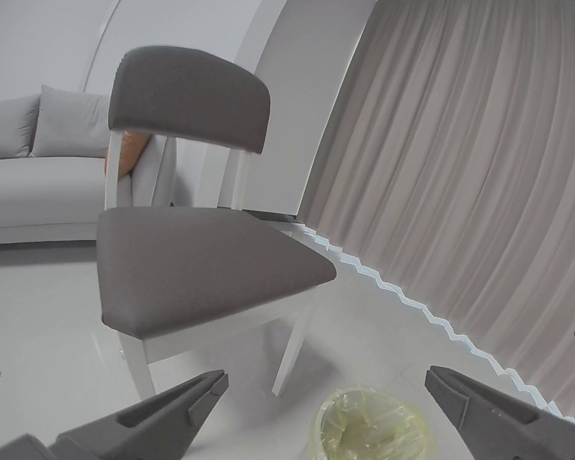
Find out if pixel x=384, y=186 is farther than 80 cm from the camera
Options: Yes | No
Yes

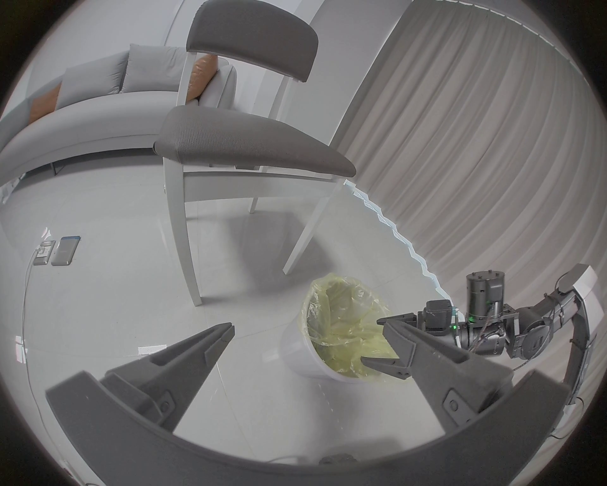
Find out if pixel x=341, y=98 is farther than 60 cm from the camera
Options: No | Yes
Yes

